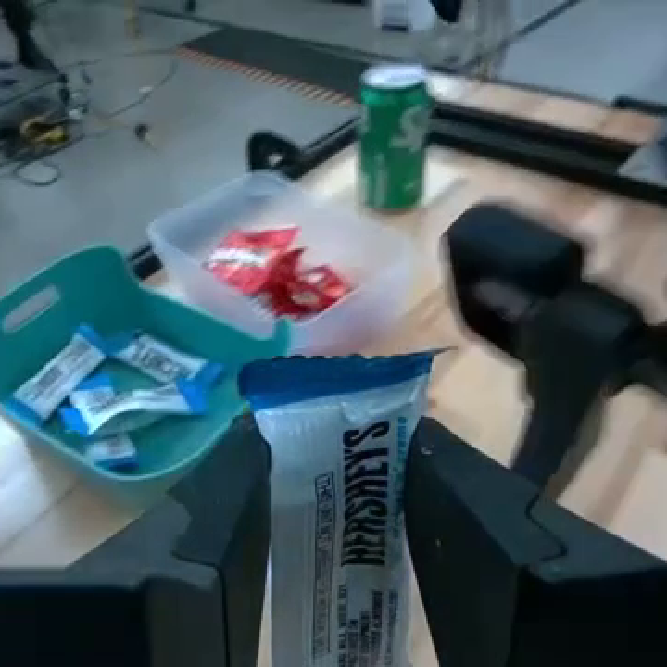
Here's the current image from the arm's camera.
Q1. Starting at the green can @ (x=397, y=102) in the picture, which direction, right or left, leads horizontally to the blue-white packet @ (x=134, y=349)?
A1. left

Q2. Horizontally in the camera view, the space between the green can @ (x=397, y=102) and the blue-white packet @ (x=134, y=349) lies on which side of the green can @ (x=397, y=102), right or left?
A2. left

